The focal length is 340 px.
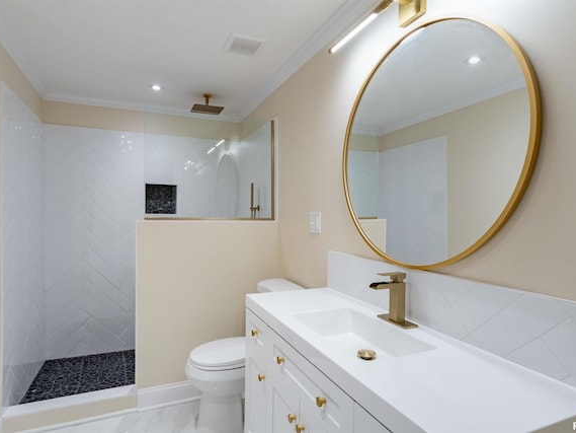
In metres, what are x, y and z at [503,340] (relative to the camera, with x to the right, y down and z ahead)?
(0.64, 0.37, 1.02)

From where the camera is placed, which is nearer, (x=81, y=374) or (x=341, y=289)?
(x=341, y=289)

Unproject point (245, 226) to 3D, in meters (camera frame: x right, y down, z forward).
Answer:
(-0.33, 0.08, 2.64)

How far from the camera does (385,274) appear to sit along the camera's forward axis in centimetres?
137

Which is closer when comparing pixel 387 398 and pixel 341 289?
pixel 387 398

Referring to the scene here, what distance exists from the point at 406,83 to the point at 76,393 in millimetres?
2870

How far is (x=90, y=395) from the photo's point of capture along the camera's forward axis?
89.8 inches

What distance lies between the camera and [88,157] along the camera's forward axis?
10.5ft

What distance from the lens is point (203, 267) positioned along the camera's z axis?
2490mm

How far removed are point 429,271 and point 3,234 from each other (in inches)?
97.6

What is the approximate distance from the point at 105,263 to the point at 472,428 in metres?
3.34

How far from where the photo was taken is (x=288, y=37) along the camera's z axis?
2.11 metres

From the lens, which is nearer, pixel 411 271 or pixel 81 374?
pixel 411 271

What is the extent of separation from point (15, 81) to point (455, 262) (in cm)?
296

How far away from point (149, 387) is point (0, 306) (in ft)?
3.50

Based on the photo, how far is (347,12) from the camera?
1778 millimetres

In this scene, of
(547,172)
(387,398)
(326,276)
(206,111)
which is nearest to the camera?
(387,398)

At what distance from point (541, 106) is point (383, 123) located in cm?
69

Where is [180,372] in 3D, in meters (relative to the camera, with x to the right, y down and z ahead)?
(-0.77, 1.12, 2.42)

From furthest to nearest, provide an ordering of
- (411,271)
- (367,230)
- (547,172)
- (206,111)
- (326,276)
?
(206,111) → (326,276) → (367,230) → (411,271) → (547,172)

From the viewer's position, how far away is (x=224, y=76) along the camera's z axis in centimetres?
271

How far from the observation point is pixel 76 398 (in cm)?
226

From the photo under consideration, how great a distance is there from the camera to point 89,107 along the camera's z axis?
3.20 metres
